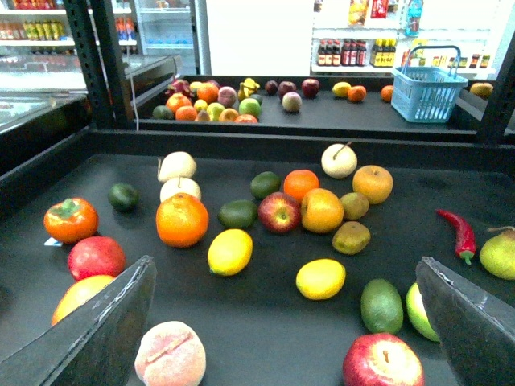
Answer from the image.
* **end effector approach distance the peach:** 14.8 centimetres.
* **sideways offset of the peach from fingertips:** 10.9 centimetres to the left.
